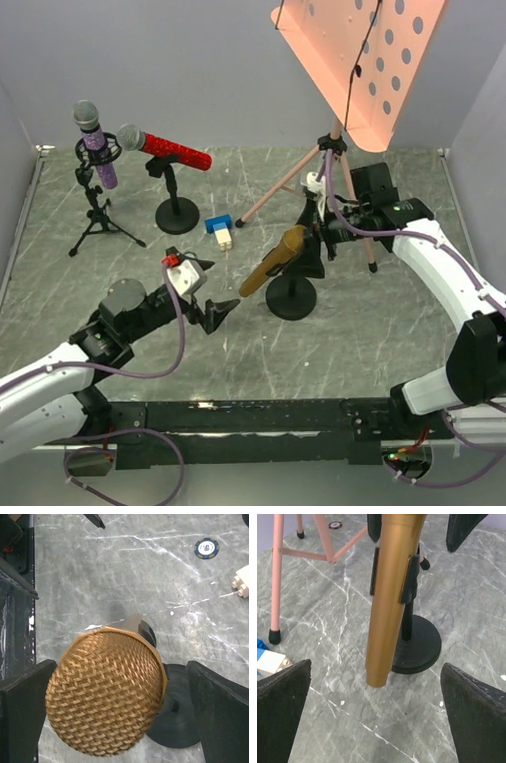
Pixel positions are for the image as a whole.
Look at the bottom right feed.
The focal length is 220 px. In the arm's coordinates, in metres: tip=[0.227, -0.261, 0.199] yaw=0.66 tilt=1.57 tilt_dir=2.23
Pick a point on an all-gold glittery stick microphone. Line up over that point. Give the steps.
All-gold glittery stick microphone: pixel (390, 602)
Spot straight below the gripper: (388, 742)
Offset right in the picture ~ 0.011 m
Offset up in the picture ~ 0.078 m
Picture right, in the arm's axes = (cos(yaw), sin(yaw)) = (cos(0.66), sin(0.66)) = (0.790, 0.613)
Picture up, in the arm's axes = (-sin(yaw), cos(yaw)) = (-0.613, 0.790)
Move = offset right * picture right + offset up * picture up = 0.011 * (0.790, 0.613) + 0.078 * (-0.613, 0.790) = (-0.039, 0.068) m
New position = tip + move = (0.227, -0.261) + (-0.039, 0.068) = (0.188, -0.193) m
Distance to move = sqrt((-0.039)**2 + 0.068**2) = 0.078 m
Lined up already (within 0.02 m)? 0.078 >= 0.02, so no
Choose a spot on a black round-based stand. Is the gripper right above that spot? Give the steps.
Black round-based stand: pixel (420, 650)
Spot straight below the gripper: (388, 742)
Offset right in the picture ~ 0.052 m
Offset up in the picture ~ 0.134 m
Picture right, in the arm's axes = (cos(yaw), sin(yaw)) = (cos(0.66), sin(0.66)) = (0.790, 0.613)
Picture up, in the arm's axes = (-sin(yaw), cos(yaw)) = (-0.613, 0.790)
Move = offset right * picture right + offset up * picture up = 0.052 * (0.790, 0.613) + 0.134 * (-0.613, 0.790) = (-0.041, 0.138) m
New position = tip + move = (0.227, -0.261) + (-0.041, 0.138) = (0.186, -0.123) m
Distance to move = sqrt((-0.041)**2 + 0.138**2) = 0.144 m
Lined up (within 0.02 m)? 0.144 >= 0.02, so no
